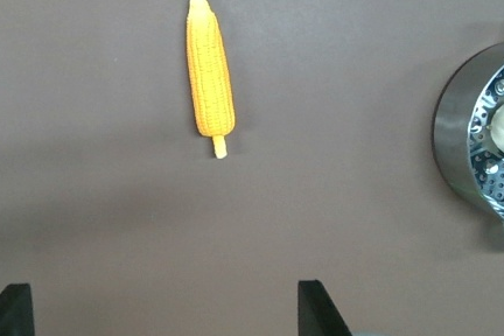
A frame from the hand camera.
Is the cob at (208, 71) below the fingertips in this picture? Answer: No.
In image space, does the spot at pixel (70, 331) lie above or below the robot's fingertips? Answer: Below.
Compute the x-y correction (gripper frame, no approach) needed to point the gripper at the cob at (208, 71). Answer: Right 0.028 m / up 0.077 m.
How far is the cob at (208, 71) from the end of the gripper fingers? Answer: 0.401 m.
